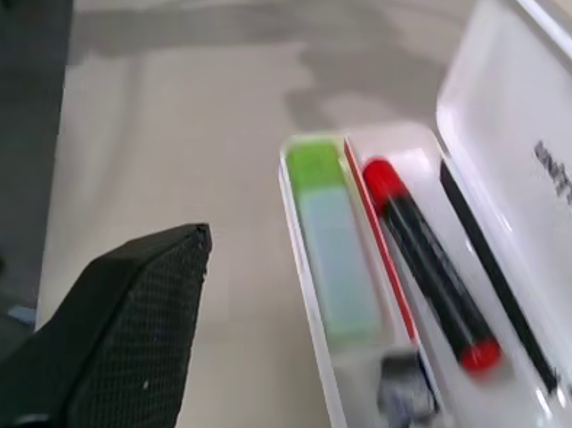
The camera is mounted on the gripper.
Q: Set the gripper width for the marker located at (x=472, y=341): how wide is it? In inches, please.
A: ~0.7 in
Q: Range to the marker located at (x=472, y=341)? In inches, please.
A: ~8.9 in
